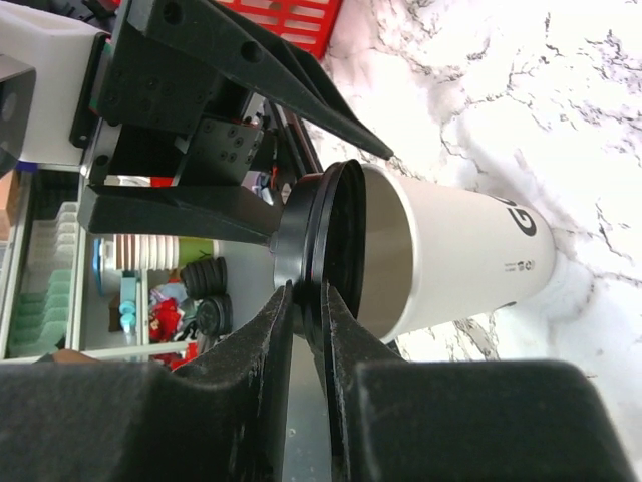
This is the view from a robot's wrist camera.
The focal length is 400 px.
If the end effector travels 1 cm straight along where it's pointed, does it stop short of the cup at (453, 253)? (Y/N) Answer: Y
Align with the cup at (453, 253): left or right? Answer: right
